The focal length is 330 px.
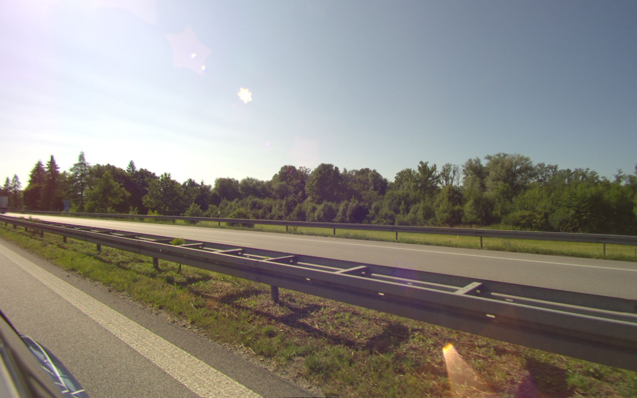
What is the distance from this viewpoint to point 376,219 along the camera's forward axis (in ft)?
172

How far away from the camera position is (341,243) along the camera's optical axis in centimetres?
1509

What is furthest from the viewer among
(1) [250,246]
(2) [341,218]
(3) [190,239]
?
(2) [341,218]

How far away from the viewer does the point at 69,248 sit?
430 inches

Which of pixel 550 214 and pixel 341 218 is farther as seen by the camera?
pixel 341 218

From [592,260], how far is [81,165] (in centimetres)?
7724

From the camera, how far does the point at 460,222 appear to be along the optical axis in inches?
1683

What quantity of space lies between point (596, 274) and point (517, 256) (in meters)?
3.44

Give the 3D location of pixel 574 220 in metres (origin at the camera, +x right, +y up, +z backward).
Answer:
(26.02, -2.14, -32.95)

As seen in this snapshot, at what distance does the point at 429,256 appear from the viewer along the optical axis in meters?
10.6

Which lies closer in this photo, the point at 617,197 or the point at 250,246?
the point at 250,246

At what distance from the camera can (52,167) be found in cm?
7909

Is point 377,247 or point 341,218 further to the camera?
point 341,218

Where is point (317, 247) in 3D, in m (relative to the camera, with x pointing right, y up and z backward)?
(0.15, -1.91, -13.05)

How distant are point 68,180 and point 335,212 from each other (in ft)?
174

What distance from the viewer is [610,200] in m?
34.1

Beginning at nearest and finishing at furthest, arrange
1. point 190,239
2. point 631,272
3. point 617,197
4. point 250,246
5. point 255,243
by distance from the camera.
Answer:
point 631,272 → point 250,246 → point 255,243 → point 190,239 → point 617,197

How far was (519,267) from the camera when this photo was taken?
8798mm

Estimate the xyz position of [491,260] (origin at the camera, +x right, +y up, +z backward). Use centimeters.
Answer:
(545, -186, -1012)

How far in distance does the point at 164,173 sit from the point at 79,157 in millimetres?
34910

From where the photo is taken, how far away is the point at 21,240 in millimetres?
13818

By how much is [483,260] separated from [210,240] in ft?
37.7

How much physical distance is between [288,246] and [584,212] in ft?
109
